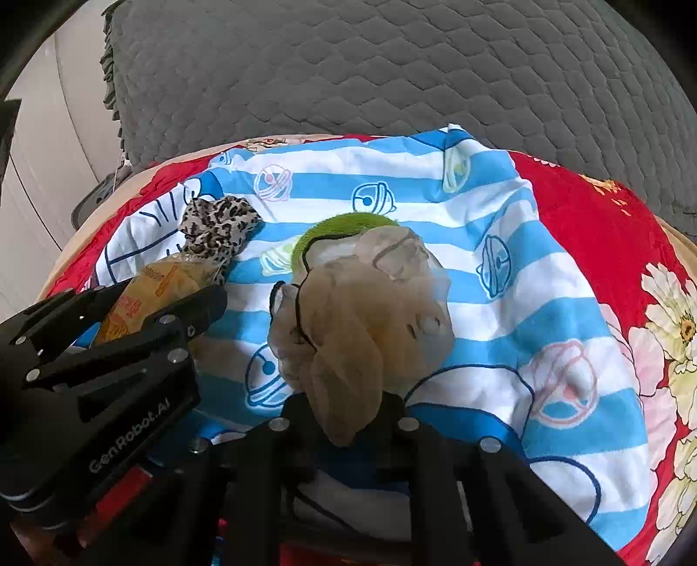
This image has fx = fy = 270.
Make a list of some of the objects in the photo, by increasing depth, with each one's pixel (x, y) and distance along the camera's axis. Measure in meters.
- blue striped cloth: [534, 365], 0.093 m
- green fuzzy round object: [347, 224], 0.170 m
- leopard print scrunchie: [218, 230], 0.174 m

